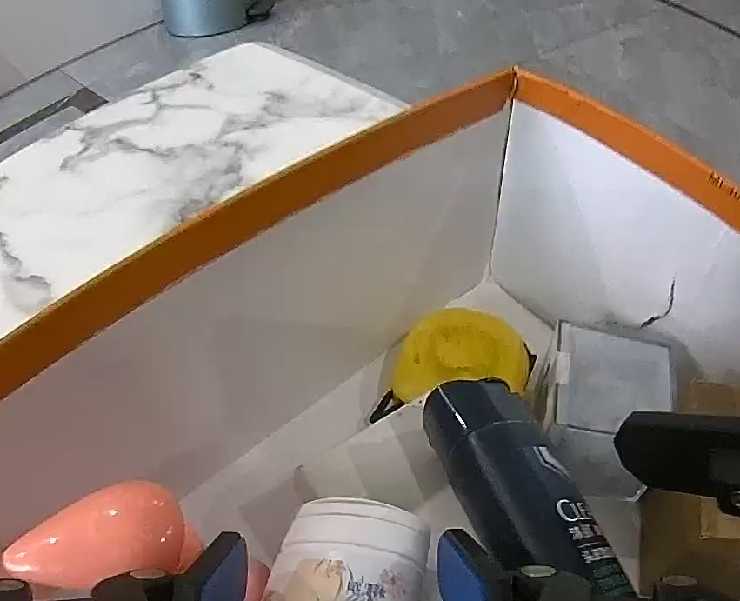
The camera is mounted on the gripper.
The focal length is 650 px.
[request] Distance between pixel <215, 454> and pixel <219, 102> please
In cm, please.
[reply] ~29.6 cm.
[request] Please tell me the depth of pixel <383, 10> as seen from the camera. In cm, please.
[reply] ~158.3 cm.
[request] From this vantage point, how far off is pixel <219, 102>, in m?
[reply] ~0.442 m.
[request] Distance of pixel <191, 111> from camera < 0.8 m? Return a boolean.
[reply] True
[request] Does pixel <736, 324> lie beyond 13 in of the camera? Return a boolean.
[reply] False
